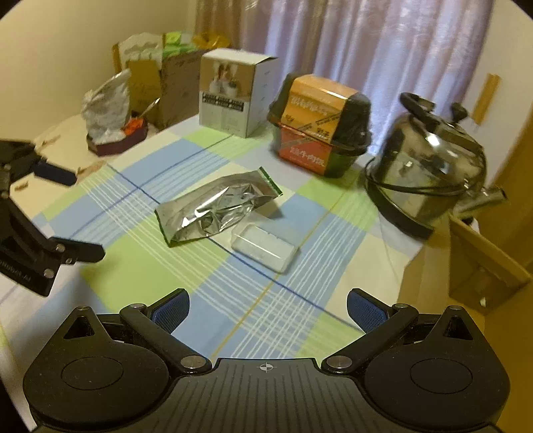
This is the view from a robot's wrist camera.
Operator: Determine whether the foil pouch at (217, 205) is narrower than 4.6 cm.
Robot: no
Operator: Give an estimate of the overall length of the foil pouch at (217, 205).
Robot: about 18.6 cm
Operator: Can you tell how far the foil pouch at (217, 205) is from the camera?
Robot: about 33.9 cm
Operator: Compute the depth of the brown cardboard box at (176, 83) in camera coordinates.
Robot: about 102.5 cm
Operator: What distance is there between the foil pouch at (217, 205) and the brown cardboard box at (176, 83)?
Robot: about 105.1 cm
